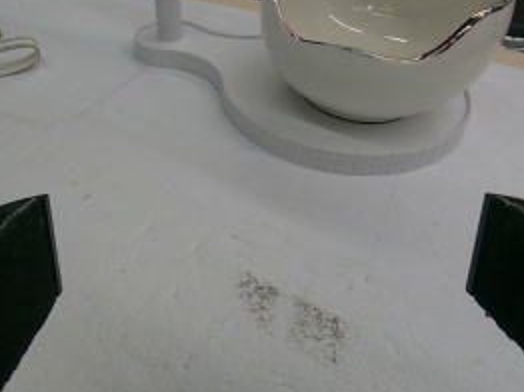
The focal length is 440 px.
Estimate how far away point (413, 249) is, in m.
0.210
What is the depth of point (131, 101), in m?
0.305
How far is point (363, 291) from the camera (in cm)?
19.3
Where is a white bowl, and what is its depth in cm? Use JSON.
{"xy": [391, 29], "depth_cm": 27.9}
